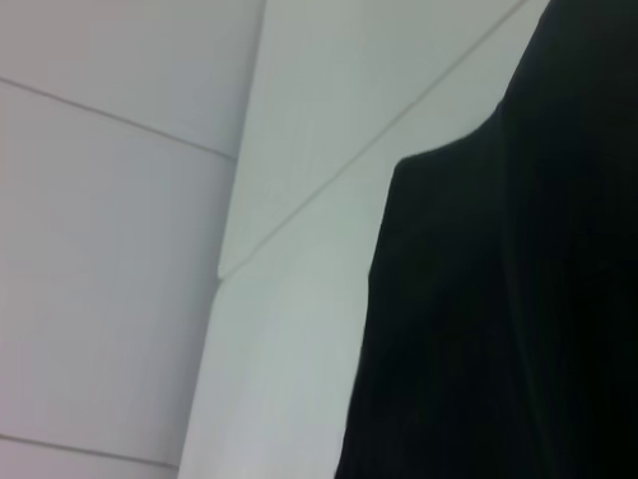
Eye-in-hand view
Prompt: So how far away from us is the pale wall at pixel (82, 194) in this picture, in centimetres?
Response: That's 91.7 cm.

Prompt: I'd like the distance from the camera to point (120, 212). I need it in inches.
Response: 36.7 in from the camera.

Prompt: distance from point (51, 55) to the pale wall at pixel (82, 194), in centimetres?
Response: I'd say 17.6 cm.

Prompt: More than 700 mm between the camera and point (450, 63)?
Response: No

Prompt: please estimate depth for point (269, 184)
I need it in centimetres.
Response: Approximately 81.8 cm.

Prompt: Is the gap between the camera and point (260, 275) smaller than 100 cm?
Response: Yes

